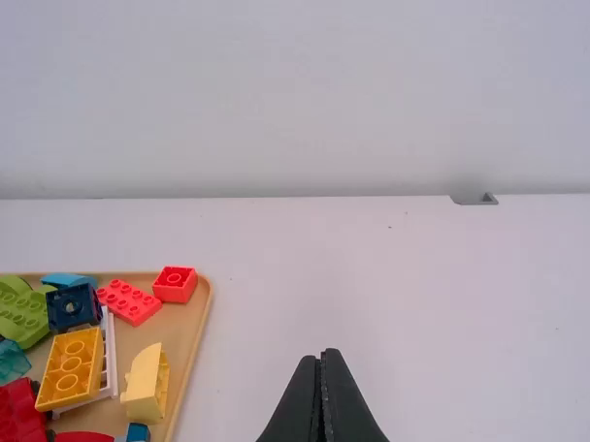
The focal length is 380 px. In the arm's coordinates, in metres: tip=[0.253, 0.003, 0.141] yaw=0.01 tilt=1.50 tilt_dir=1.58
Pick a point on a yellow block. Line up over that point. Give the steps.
Yellow block: at (147, 387)
Where the gripper would land: below the picture
Error right in the picture ≈ -0.120 m
Error up in the picture ≈ 0.107 m
Picture right, in the arm's axes = (cos(yaw), sin(yaw)) = (cos(0.01), sin(0.01)) = (1.000, 0.010)
Picture up, in the arm's axes = (-sin(yaw), cos(yaw)) = (-0.010, 1.000)
Move = error right × picture right + error up × picture up = -0.120 × (1.000, 0.010) + 0.107 × (-0.010, 1.000) = (-0.121, 0.106) m
Goal = tip + move = (0.253, 0.003) + (-0.121, 0.106) = (0.132, 0.109) m
Distance to move = √((-0.121)² + 0.106²) = 0.161 m
Already lined up (within 0.02 m)? 0.161 ≥ 0.02, so no
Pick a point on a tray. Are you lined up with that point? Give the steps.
Tray: at (185, 339)
Where the gripper would land: below the picture
Error right in the picture ≈ -0.118 m
Error up in the picture ≈ 0.176 m
Picture right, in the arm's axes = (cos(yaw), sin(yaw)) = (cos(0.01), sin(0.01)) = (1.000, 0.010)
Picture up, in the arm's axes = (-sin(yaw), cos(yaw)) = (-0.010, 1.000)
Move = error right × picture right + error up × picture up = -0.118 × (1.000, 0.010) + 0.176 × (-0.010, 1.000) = (-0.120, 0.175) m
Goal = tip + move = (0.253, 0.003) + (-0.120, 0.175) = (0.133, 0.178) m
Distance to move = √((-0.120)² + 0.175²) = 0.212 m
Lined up (within 0.02 m)? 0.212 ≥ 0.02, so no
